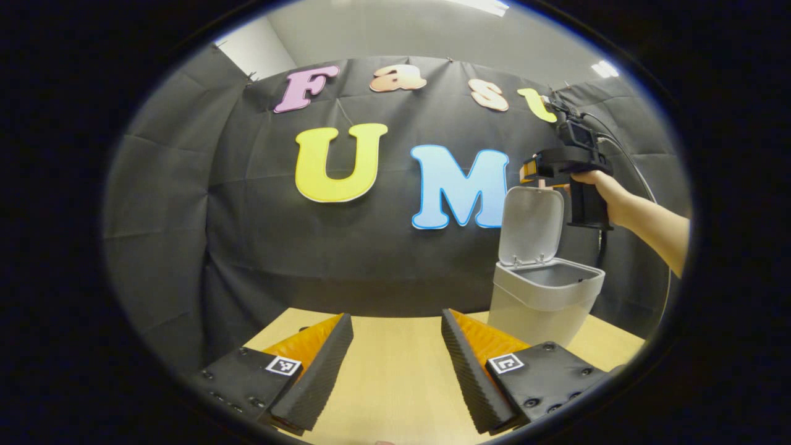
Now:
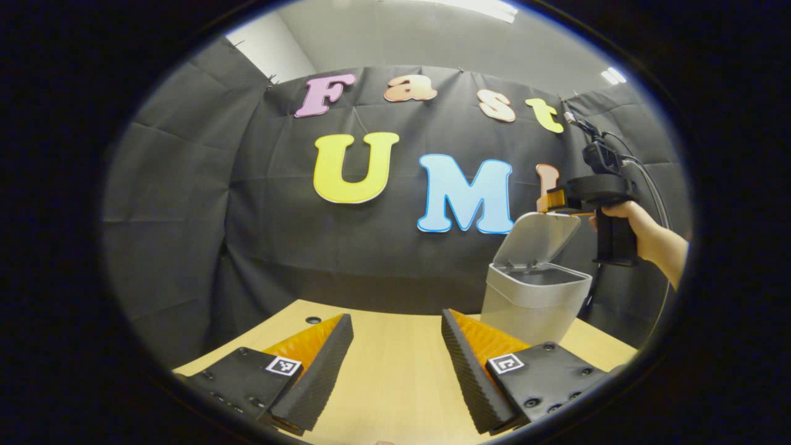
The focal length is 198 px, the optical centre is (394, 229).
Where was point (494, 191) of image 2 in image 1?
[492, 182]
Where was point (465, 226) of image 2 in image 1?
[463, 221]
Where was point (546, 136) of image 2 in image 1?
[540, 125]
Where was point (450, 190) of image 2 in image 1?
[446, 182]
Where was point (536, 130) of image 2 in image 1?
[529, 120]
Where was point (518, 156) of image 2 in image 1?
[513, 145]
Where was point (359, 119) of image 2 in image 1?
[344, 111]
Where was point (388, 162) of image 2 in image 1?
[376, 155]
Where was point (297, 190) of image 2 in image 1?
[279, 191]
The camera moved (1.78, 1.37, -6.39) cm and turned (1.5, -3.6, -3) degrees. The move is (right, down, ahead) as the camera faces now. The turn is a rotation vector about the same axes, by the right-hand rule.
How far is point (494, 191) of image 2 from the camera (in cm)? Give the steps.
In image 1: (492, 182)
Lens distortion: too large to triangulate
Estimated depth ≈ 70.7 cm
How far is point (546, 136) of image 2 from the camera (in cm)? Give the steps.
In image 1: (540, 125)
Lens distortion: too large to triangulate
Estimated depth ≈ 71.3 cm
